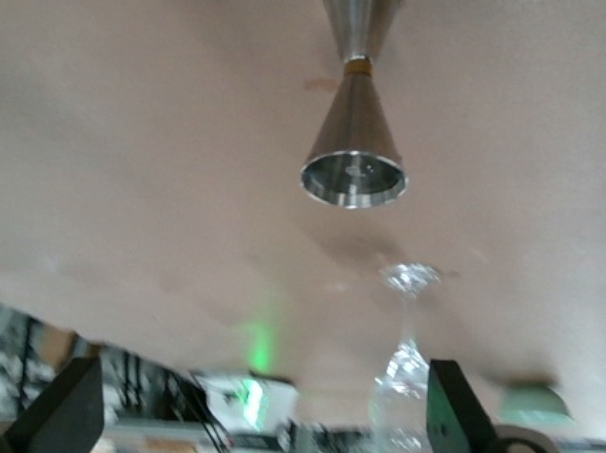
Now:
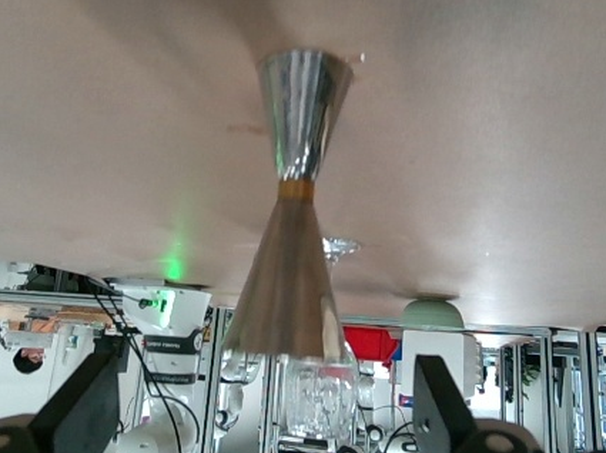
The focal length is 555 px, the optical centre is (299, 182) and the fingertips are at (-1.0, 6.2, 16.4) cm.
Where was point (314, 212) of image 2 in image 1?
[373, 89]
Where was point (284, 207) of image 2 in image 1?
[350, 80]
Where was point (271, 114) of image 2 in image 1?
[337, 26]
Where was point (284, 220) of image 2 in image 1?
[350, 91]
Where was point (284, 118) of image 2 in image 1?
[346, 23]
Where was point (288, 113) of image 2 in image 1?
[350, 18]
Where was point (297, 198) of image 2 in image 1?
[359, 72]
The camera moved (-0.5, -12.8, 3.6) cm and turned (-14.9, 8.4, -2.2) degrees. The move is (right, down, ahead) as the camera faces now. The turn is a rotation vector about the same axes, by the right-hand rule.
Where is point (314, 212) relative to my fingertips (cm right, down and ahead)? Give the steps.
In image 1: (373, 89)
Lens distortion: small
With the camera's turn undone = (373, 89) rotated by (14.9, -8.4, 2.2) degrees = (300, -67)
Disparity in y = -67 - 212 = -279 px
Pixels from centre = -67 - 182 = -249 px
Depth = (focal length * move down - pixels from centre * move ahead) / disparity = (555 * (-12.8) - (-249) * 3.6) / (-279) = (-7104 - (-896.4)) / (-279) = -6207.6 / (-279) = 22.2 cm
Right of the camera = (x - centre x) * depth / focal length = (314 - 299) * 22.2 / 555 = 0.6 cm
Down from the camera = (y - centre y) * depth / focal length = (212 - 182) * 22.2 / 555 = 1.2 cm
From the fingertips = (right, down, depth) - fingertips = (0.6, 1.2, 22.2) - (-1.0, 6.2, 16.4) = (1.6, -5.0, 5.8) cm
If I closed now, would that point be between the fingertips? no
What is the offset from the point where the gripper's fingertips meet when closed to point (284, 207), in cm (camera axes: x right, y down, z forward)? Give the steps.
In image 1: (350, 80)
Lens distortion: small
With the camera's turn undone = (350, 80) rotated by (14.9, -8.4, 2.2) degrees = (276, -79)
Disparity in y = -79 - 207 = -286 px
Pixels from centre = -79 - 182 = -261 px
Depth = (focal length * move down - pixels from centre * move ahead) / disparity = (555 * (-12.8) - (-261) * 3.6) / (-286) = (-7104 - (-939.6)) / (-286) = -6164.4 / (-286) = 21.6 cm
Right of the camera = (x - centre x) * depth / focal length = (284 - 299) * 21.6 / 555 = -0.6 cm
Down from the camera = (y - centre y) * depth / focal length = (207 - 182) * 21.6 / 555 = 1.0 cm
From the fingertips = (right, down, depth) - fingertips = (-0.6, 1.0, 21.6) - (-1.0, 6.2, 16.4) = (0.4, -5.2, 5.2) cm
If I closed now, would that point be between the fingertips? no
